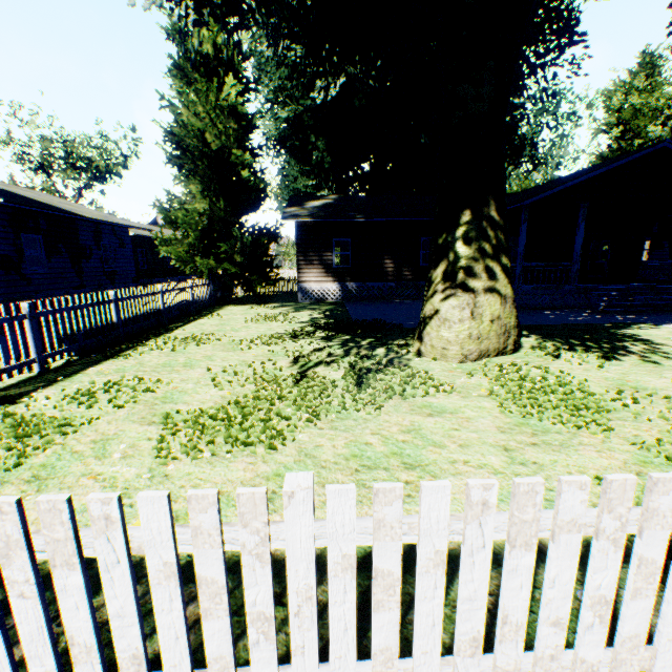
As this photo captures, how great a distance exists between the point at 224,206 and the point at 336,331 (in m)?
10.3

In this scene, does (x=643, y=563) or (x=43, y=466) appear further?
(x=43, y=466)

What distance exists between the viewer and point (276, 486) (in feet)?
11.1

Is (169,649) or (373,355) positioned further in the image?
(373,355)

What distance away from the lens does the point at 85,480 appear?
353 cm

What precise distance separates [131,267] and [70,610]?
79.1 ft

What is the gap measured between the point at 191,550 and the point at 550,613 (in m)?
1.63

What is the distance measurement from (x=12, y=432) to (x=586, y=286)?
18.8 m

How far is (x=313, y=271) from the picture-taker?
19219 mm

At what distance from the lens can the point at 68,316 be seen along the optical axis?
808cm

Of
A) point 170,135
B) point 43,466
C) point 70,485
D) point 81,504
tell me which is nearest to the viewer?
point 81,504

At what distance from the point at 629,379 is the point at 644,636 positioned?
6.15 meters

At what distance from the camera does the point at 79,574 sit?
54.9 inches

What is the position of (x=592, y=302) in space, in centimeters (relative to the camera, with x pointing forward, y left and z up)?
(1444, -1103, 142)

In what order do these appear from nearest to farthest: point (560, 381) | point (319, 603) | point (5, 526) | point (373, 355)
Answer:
point (5, 526) → point (319, 603) → point (560, 381) → point (373, 355)

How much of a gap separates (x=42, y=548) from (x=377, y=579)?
4.63 feet

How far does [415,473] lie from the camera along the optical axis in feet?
11.7

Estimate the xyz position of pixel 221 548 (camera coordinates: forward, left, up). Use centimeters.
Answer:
(139, 48, -88)

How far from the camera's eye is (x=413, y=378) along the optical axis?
6273 mm

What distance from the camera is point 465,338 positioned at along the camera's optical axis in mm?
7328

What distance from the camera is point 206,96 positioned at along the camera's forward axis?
1602cm

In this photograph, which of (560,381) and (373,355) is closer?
(560,381)

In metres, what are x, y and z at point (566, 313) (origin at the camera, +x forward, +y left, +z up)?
(13.95, -9.57, 0.94)
